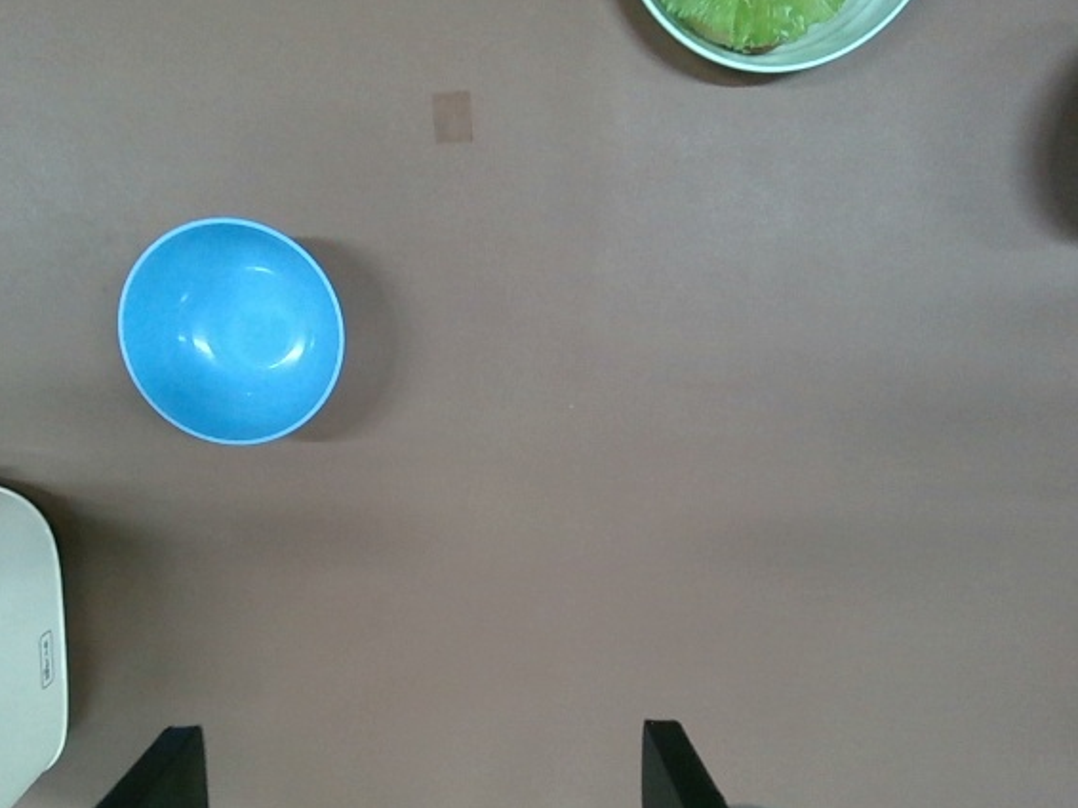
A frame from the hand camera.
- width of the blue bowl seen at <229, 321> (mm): 134
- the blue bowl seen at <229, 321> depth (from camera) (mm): 483
